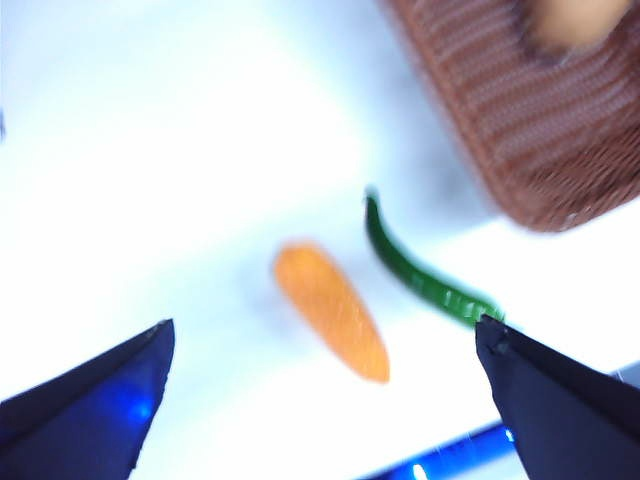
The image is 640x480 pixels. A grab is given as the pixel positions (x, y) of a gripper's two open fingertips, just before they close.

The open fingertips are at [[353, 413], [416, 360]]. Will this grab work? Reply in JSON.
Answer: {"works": false, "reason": "slips"}

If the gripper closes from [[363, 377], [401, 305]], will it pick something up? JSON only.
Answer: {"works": false, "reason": "off_balance"}

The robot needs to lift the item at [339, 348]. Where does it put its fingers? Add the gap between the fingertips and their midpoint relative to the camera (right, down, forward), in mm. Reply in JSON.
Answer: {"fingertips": [[299, 336], [365, 287]], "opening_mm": 67, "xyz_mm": [4, 59, 372]}

